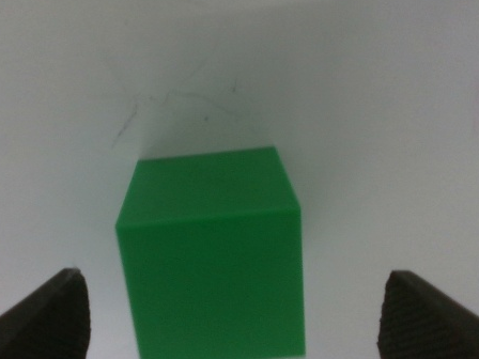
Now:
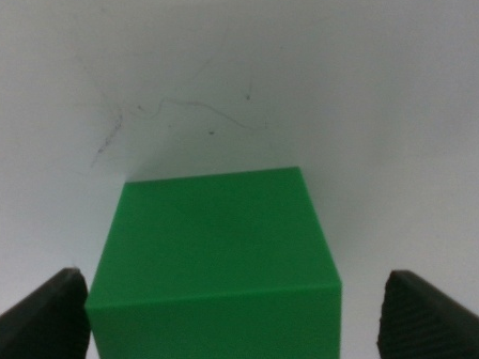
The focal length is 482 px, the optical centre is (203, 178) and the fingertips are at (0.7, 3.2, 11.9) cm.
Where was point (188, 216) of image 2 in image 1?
[188, 177]
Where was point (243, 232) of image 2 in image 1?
[228, 184]
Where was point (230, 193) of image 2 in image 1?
[220, 163]
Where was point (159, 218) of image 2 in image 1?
[166, 180]
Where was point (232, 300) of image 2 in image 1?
[218, 223]
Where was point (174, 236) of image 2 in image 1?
[177, 189]
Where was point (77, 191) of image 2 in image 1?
[100, 168]
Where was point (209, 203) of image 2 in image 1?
[203, 169]
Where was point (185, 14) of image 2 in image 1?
[186, 26]
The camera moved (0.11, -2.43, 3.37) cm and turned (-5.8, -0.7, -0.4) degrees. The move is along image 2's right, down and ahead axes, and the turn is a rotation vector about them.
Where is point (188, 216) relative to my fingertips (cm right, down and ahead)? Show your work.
In image 1: (188, 177)
Lens distortion: small
Corrected for the turn = (188, 177) rotated by (5.8, 0.7, 0.4) degrees = (194, 128)
Shift in y = 128 - 216 = -88 px
Pixels from centre = 128 - 178 = -50 px
Depth = (focal length * move down - pixels from centre * move ahead) / shift = (482 * (-2.43) - (-50) * 3.37) / (-88) = (-1171.26 - (-168.5)) / (-88) = -1002.76 / (-88) = 11.4 cm
Right of the camera = (x - centre x) * depth / focal length = (188 - 203) * 11.4 / 482 = -0.4 cm
Down from the camera = (y - centre y) * depth / focal length = (216 - 178) * 11.4 / 482 = 0.9 cm
Offset = (right, down, depth) - fingertips = (-0.4, 0.9, 11.4) - (0.7, 3.2, 11.9) = (-1.1, -2.3, -0.5) cm
Would the fingertips close on that exact spot? no
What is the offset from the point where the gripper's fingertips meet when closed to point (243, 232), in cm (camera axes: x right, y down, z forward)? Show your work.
In image 1: (228, 184)
Lens distortion: small
Corrected for the turn = (228, 184) rotated by (5.8, 0.7, 0.4) degrees = (234, 135)
Shift in y = 135 - 232 = -97 px
Pixels from centre = 135 - 178 = -43 px
Depth = (focal length * move down - pixels from centre * move ahead) / shift = (482 * (-2.43) - (-43) * 3.37) / (-97) = (-1171.26 - (-144.91)) / (-97) = -1026.35 / (-97) = 10.6 cm
Right of the camera = (x - centre x) * depth / focal length = (243 - 203) * 10.6 / 482 = 0.9 cm
Down from the camera = (y - centre y) * depth / focal length = (232 - 178) * 10.6 / 482 = 1.2 cm
Offset = (right, down, depth) - fingertips = (0.9, 1.2, 10.6) - (0.7, 3.2, 11.9) = (0.2, -2.0, -1.3) cm
Would the fingertips close on that exact spot? no
